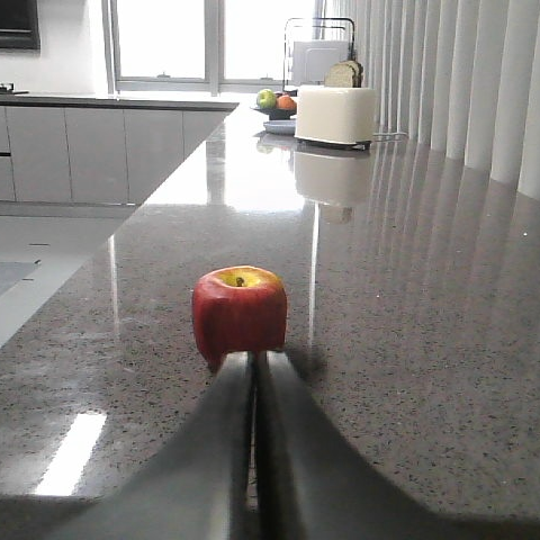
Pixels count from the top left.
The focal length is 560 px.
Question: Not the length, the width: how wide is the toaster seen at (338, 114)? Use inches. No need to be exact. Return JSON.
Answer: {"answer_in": 6}

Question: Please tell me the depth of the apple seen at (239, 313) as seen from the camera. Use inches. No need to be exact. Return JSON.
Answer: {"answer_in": 15}

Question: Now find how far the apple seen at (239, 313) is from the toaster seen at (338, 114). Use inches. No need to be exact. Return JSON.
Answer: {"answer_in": 48}

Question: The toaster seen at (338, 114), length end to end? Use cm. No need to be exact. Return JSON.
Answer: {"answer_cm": 22}

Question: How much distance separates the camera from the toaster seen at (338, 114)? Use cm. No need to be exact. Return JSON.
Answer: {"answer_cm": 151}

